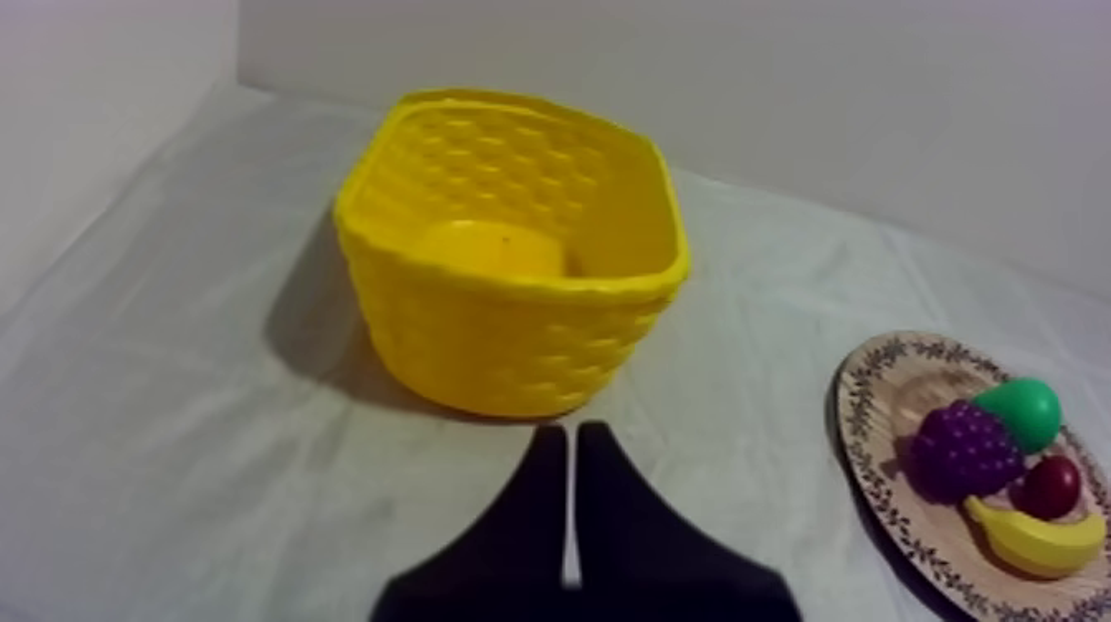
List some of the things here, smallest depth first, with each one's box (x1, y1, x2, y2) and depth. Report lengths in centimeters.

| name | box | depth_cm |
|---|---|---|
| yellow toy banana | [964, 496, 1106, 579] | 32.1 |
| red toy apple | [1020, 455, 1081, 519] | 36.6 |
| purple toy grapes | [911, 400, 1025, 503] | 36.7 |
| green toy fruit | [972, 377, 1061, 455] | 40.8 |
| brown patterned plate | [837, 331, 1111, 622] | 47.4 |
| yellow plastic basket | [334, 89, 689, 417] | 50.1 |

